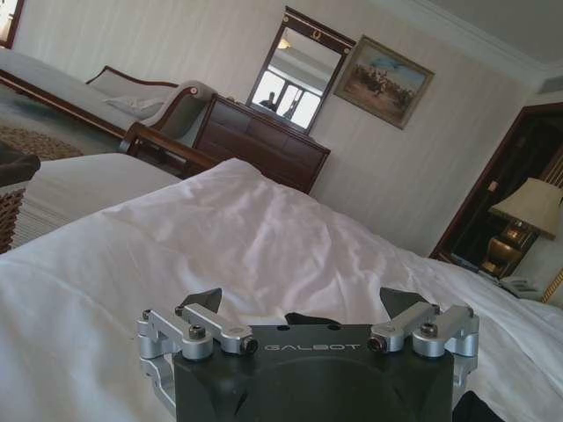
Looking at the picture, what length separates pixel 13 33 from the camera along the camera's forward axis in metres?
3.321

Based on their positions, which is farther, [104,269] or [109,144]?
[109,144]

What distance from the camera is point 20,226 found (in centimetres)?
72.4

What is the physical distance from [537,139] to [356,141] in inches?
63.55

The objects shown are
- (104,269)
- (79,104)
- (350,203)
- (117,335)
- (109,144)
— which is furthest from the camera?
(350,203)

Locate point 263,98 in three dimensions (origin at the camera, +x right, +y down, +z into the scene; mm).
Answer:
(-196, -1154, 3402)

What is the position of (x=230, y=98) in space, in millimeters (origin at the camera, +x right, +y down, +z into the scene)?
(-473, -1051, 3119)

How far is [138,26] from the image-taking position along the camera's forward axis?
329.3cm

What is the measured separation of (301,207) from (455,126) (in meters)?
2.807

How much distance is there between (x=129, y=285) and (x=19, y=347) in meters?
0.139

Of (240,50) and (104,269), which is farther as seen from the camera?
(240,50)

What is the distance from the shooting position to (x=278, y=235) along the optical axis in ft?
2.885

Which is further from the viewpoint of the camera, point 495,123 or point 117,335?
point 495,123

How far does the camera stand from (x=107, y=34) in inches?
130.42

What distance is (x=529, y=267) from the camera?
7.963 ft

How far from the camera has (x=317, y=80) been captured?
3359 mm

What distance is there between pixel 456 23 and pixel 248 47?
1959 millimetres

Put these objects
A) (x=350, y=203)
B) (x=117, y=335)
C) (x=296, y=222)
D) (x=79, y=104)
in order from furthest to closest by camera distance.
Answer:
(x=350, y=203)
(x=79, y=104)
(x=296, y=222)
(x=117, y=335)

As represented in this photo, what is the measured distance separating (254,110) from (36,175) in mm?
2318

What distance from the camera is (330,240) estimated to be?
1.064 meters

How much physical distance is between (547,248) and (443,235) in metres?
1.296

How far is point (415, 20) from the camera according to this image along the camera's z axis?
3238 mm

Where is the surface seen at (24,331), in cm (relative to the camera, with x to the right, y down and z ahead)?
(-20.5, 9.2, 27.2)
